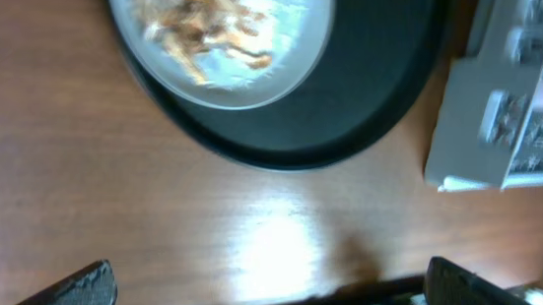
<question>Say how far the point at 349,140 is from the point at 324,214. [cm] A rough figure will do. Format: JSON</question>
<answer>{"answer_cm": 10}</answer>
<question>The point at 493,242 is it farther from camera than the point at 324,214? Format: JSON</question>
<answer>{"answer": true}</answer>
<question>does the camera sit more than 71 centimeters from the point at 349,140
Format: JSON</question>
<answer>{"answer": false}</answer>
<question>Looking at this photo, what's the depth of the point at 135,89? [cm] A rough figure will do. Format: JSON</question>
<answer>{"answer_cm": 27}</answer>
